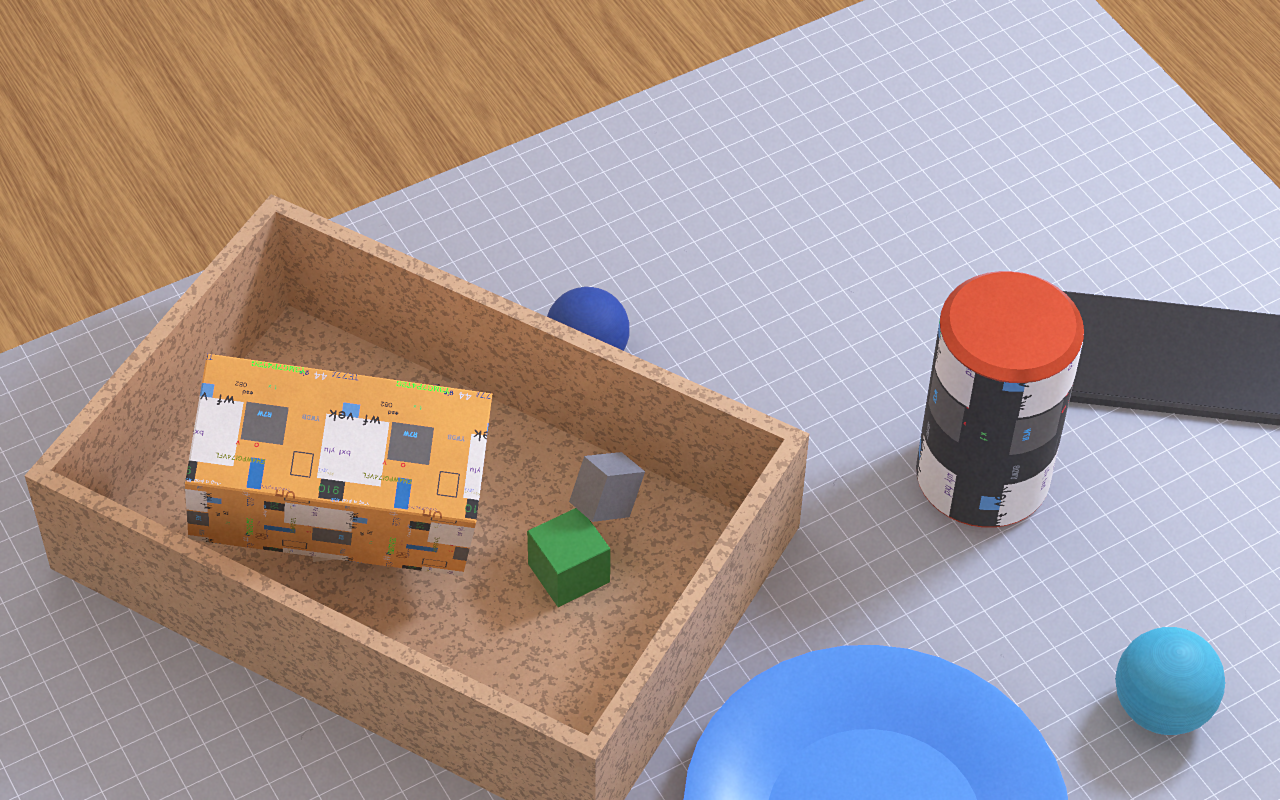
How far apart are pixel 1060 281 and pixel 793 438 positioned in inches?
9.17

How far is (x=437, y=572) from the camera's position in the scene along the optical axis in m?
1.254

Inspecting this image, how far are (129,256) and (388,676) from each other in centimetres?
115.0

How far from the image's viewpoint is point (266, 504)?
46.73 inches

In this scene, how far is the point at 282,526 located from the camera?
1.213m

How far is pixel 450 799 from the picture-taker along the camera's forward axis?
3.965 ft

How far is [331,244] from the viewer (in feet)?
4.331

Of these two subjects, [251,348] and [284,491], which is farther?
[251,348]

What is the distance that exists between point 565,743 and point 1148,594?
31.4 cm

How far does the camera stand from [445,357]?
1.341m

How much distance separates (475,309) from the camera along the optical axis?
1.296 meters

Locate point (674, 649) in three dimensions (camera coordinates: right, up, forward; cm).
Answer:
(1.5, -11.0, 118.1)

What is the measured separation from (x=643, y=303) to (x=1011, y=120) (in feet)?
0.796

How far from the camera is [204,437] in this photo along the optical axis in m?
1.180

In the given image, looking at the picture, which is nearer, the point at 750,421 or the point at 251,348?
the point at 750,421

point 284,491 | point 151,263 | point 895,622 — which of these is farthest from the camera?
point 151,263

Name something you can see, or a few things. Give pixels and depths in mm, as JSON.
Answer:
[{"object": "can", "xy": [998, 397], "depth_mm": 1221}, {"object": "block", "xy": [568, 556], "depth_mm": 1253}]

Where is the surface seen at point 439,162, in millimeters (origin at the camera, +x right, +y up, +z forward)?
(-174, 206, 2330)
